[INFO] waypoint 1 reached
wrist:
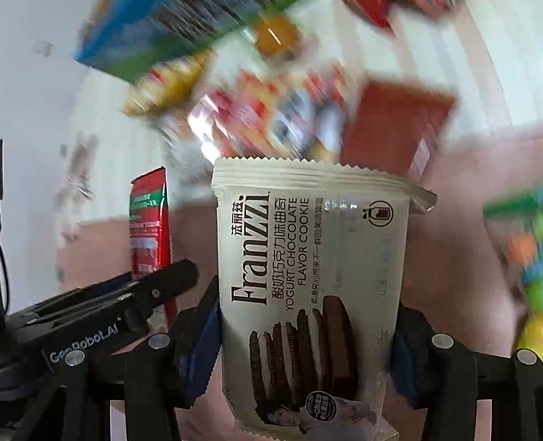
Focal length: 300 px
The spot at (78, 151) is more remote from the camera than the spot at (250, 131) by nine inches.
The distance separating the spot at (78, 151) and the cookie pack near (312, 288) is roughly twenty-one inches.
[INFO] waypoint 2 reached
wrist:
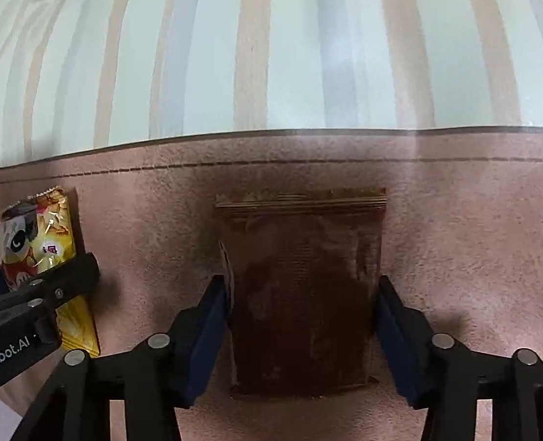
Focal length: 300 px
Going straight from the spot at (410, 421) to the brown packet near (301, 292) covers four inches.
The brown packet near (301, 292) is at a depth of four inches.
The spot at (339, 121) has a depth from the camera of four inches.
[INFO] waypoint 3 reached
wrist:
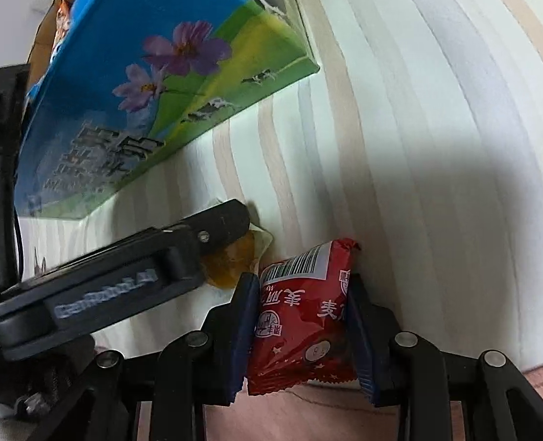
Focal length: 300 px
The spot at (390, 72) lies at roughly five inches from the camera.
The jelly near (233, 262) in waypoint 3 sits six inches from the camera.
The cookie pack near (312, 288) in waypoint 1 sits four inches from the camera.
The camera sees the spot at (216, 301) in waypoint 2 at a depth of four inches.
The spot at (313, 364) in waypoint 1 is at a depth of four inches.
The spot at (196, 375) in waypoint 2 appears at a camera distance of three inches.
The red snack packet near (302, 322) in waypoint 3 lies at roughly four inches from the camera.
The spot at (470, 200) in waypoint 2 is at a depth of four inches.
